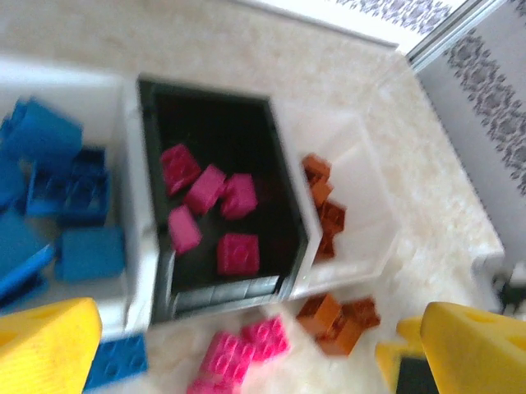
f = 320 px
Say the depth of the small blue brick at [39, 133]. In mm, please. 212 mm
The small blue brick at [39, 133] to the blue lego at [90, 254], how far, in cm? 9 cm
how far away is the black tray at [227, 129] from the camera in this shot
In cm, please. 32 cm
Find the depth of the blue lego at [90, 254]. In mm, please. 220 mm
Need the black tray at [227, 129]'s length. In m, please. 0.18 m
